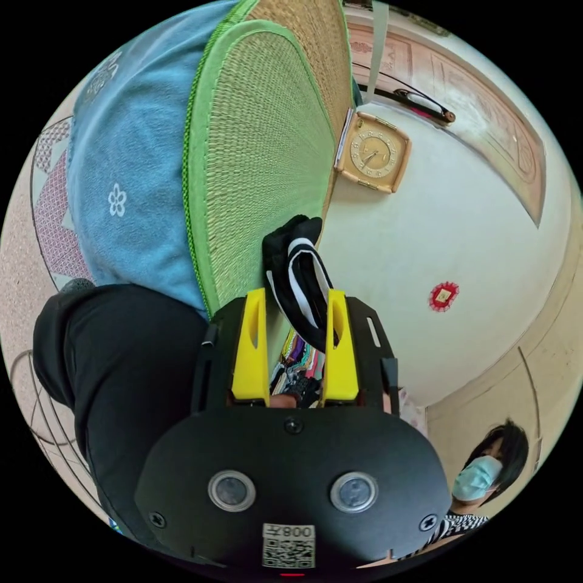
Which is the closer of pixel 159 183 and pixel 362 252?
pixel 159 183

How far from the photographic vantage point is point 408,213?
2.671ft

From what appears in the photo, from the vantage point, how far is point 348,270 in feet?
3.692

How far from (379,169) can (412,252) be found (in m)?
0.579

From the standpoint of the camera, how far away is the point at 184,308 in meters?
0.160

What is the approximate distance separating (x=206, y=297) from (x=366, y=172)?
35.46 inches

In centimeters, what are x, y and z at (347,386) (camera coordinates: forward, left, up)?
(6.4, -2.2, -3.7)

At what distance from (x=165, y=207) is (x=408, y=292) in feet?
4.628

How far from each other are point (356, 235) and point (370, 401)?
3.480 feet

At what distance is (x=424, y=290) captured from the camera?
3.592 ft

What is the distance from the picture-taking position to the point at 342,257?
1.079m

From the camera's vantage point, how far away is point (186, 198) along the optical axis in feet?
0.305

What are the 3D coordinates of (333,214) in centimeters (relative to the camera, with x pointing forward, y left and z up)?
(91.6, -22.5, 48.3)

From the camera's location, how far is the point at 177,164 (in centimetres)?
8.0

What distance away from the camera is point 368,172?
25.83 inches

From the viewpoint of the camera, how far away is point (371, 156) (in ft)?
1.942

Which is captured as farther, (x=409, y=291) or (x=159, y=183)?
(x=409, y=291)

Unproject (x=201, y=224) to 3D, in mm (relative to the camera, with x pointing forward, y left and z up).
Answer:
(111, 70, 55)

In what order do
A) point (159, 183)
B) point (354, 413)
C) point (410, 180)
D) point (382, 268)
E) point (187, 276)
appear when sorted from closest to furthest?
point (354, 413)
point (159, 183)
point (187, 276)
point (410, 180)
point (382, 268)

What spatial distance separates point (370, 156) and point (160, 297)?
3.062ft

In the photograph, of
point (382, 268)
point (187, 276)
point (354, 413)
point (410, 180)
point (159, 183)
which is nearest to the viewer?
point (354, 413)

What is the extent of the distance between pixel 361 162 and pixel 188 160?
2.799 feet

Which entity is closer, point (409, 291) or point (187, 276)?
point (187, 276)
